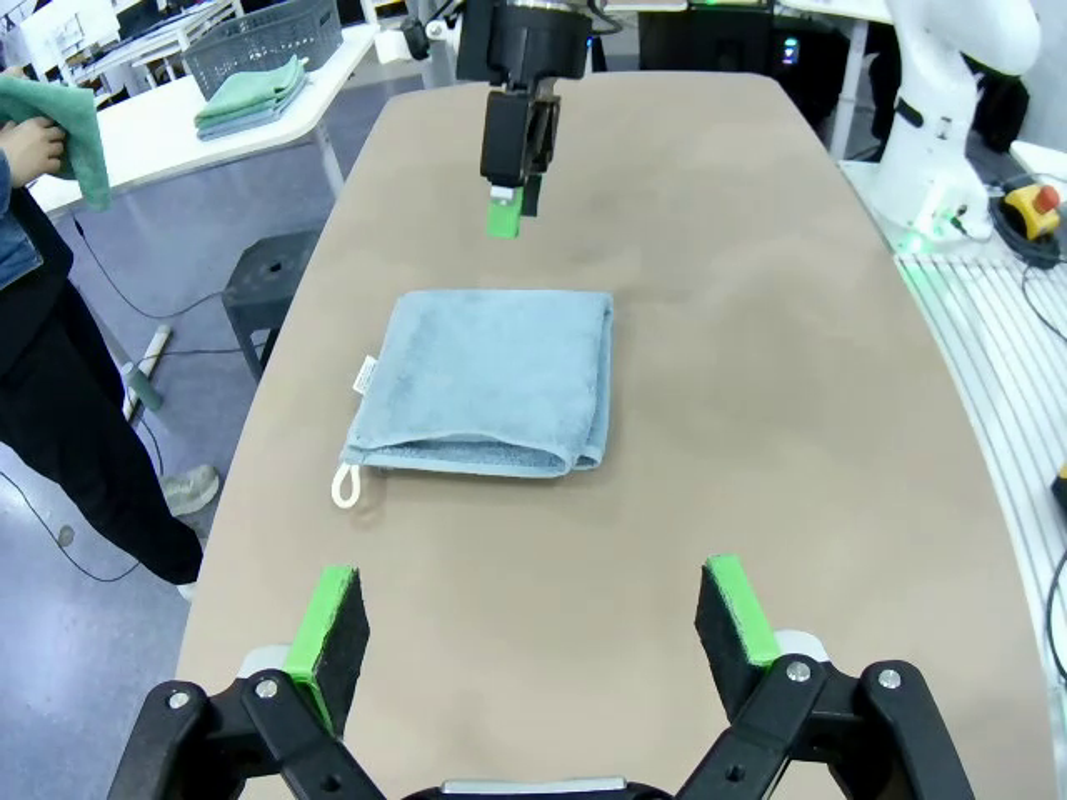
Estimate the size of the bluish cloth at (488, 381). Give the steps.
Actual size: about 18.7 cm
Edge pixels: (373, 377), (608, 386)
Size in pixels = sqrt((608 - 373)^2 + (386 - 377)^2) = 235 px
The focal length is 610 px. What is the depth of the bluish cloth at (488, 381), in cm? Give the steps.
Distance from the camera = focal length * actual size / size in pixels = 610 * 18.7 / 235 = 48.5 cm
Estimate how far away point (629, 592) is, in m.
0.36
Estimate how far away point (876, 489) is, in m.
0.38
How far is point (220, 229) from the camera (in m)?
2.33
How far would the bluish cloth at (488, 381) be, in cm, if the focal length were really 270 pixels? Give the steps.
Distance from the camera = focal length * actual size / size in pixels = 270 * 18.7 / 235 = 21.5 cm
